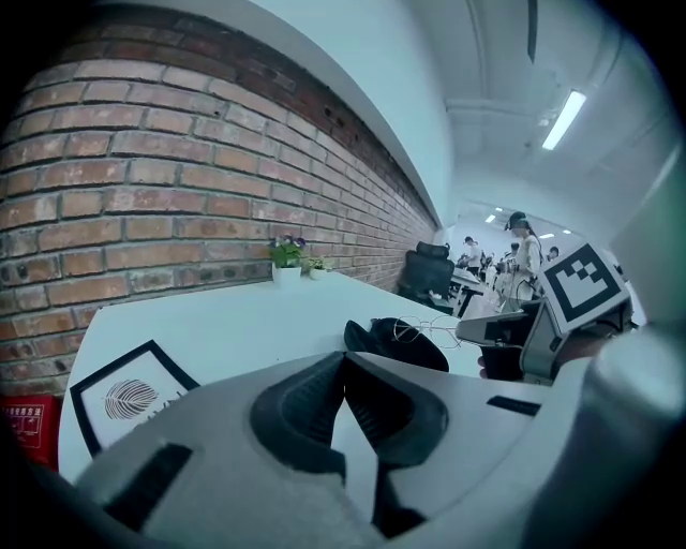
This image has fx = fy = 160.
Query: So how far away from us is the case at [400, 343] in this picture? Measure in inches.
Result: 10.6
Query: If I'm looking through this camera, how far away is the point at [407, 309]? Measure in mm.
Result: 497
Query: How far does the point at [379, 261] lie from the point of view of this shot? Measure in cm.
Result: 116.6
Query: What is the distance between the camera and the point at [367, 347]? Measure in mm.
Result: 243
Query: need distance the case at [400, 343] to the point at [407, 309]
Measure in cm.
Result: 25.2
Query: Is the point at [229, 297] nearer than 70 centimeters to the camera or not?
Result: Yes.
